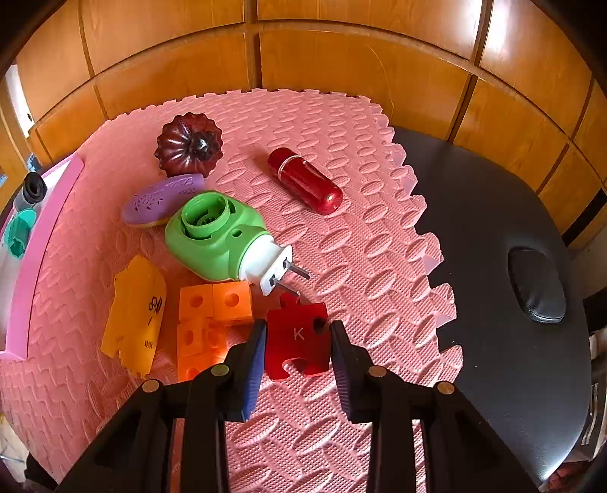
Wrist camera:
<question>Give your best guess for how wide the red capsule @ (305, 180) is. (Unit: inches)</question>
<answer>1.0 inches</answer>
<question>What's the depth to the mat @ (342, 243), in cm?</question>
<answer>16.0 centimeters</answer>
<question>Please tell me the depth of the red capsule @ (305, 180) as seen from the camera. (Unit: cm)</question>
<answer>15.7 centimeters</answer>
